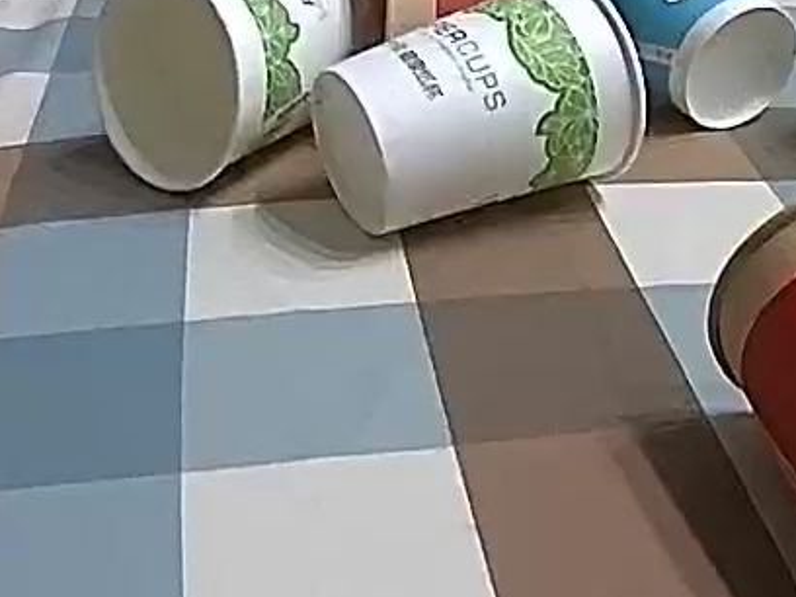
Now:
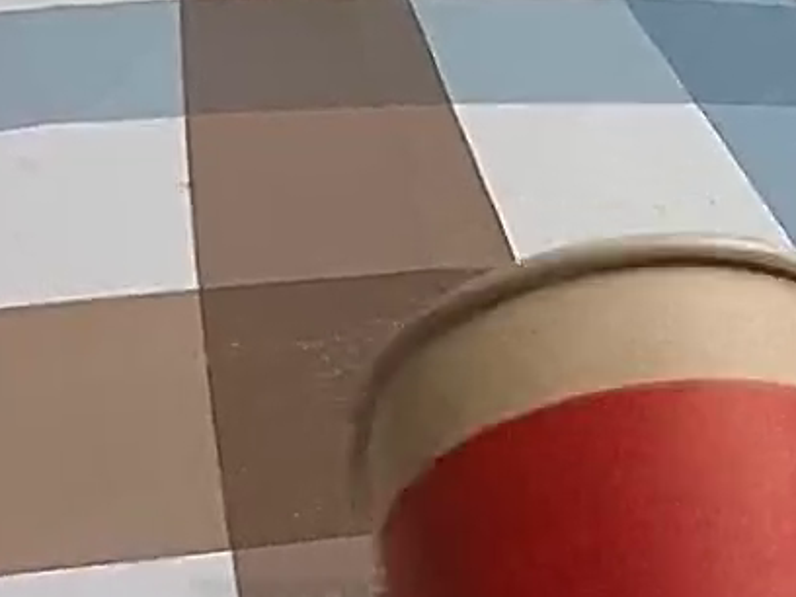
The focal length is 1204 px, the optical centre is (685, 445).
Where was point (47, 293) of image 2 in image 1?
out of view
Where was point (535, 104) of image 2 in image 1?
hidden
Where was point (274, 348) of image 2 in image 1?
out of view
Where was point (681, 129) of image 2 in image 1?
out of view
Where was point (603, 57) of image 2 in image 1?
out of view
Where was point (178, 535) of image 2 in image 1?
out of view
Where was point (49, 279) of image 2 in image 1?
out of view
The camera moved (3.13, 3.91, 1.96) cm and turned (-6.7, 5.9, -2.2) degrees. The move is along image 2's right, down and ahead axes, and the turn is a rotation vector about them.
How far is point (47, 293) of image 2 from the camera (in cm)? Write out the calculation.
Match in image 1: out of view, so can't triangulate
Depth by eye: about 19.6 cm
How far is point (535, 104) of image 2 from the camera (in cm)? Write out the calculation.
Match in image 1: hidden, so can't triangulate
Depth by eye: about 27.6 cm
